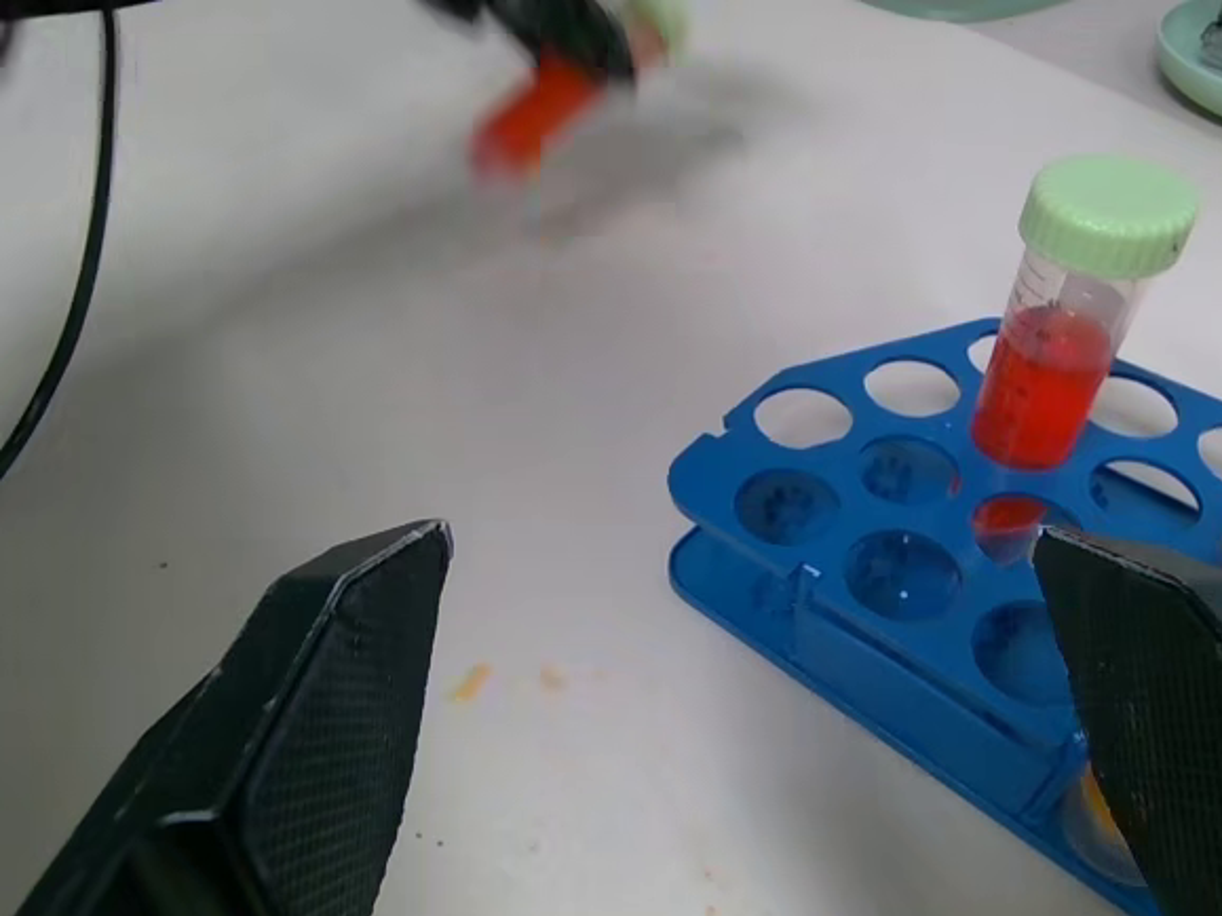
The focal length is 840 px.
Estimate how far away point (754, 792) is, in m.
0.22
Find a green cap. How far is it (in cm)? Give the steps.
Position in the image: (1109, 216)
Edges: (1032, 190), (1184, 240)
Size in pixels = √((1184 - 1032)² + (240 - 190)²) = 160 px
Actual size ≈ 3.3 cm
Distance = focal length × actual size / size in pixels = 840 × 3.3 / 160 = 17.3 cm
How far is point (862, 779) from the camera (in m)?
0.22
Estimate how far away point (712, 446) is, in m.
0.24
